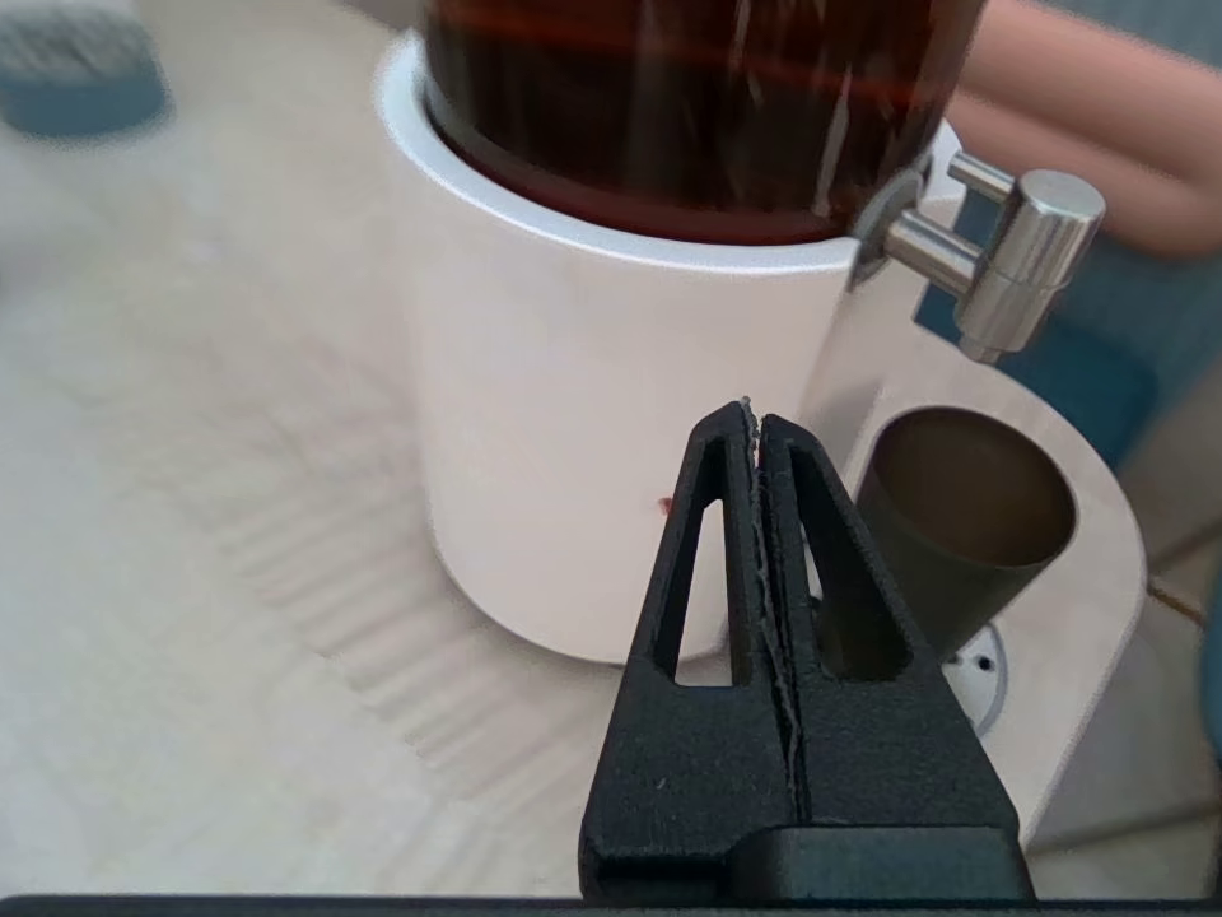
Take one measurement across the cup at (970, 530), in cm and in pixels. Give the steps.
True span: about 7.7 cm
Endpoints: (879, 435), (1024, 587)
Apparent span = sqrt((1024 - 879)^2 + (587 - 435)^2) = 210 px
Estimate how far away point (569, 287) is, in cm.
24.9
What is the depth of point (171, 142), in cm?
68.8
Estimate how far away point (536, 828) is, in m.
0.360
